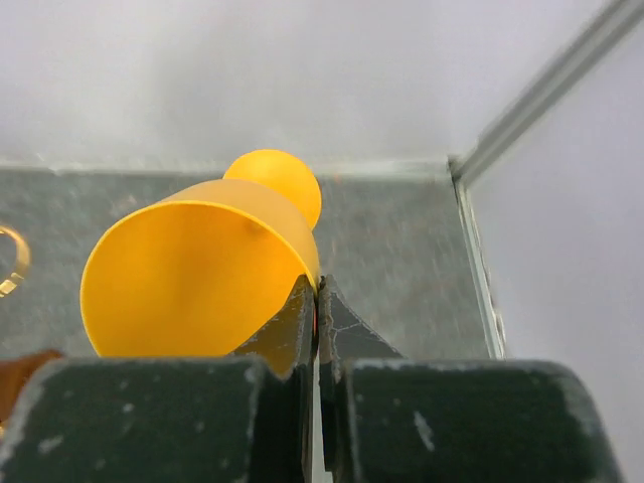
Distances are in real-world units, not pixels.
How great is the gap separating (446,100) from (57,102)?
450 mm

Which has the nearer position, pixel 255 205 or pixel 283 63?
pixel 255 205

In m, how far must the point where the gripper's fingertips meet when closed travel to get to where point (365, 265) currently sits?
0.413

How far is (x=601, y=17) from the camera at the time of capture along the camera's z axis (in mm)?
394

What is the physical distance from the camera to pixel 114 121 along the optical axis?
0.454 meters

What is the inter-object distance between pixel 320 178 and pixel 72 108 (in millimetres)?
325

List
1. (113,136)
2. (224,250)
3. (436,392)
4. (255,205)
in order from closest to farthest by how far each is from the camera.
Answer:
(436,392) → (255,205) → (224,250) → (113,136)

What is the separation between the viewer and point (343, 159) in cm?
59.8

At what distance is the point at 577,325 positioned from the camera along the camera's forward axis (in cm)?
45.6

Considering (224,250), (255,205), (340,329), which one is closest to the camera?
(340,329)

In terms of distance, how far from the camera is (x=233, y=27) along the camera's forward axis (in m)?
0.358

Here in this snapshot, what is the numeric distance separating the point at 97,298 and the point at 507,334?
0.574 m

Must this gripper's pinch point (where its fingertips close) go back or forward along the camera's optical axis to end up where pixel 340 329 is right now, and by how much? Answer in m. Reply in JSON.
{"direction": "back", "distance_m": 0.056}

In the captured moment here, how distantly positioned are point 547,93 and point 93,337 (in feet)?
1.750

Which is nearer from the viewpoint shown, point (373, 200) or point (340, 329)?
point (340, 329)

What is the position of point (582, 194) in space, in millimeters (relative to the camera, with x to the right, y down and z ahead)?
(300, -55, 449)

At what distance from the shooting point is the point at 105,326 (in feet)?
0.451

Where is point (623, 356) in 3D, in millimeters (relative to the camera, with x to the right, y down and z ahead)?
(312, 118, 401)

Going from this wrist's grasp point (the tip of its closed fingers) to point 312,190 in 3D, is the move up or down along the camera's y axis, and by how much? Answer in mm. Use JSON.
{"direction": "up", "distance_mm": 54}

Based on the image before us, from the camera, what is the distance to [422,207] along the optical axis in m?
0.612

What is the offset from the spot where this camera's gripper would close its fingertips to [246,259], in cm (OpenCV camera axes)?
(-3.6, -0.9, 4.5)

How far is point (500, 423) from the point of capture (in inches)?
1.23

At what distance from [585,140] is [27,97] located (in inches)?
24.10

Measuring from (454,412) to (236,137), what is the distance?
1.693 ft

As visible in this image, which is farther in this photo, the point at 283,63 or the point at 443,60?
the point at 443,60

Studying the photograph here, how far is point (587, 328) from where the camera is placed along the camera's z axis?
0.443 metres

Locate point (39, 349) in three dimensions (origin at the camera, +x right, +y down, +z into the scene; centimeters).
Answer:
(-32.3, 12.2, 44.4)
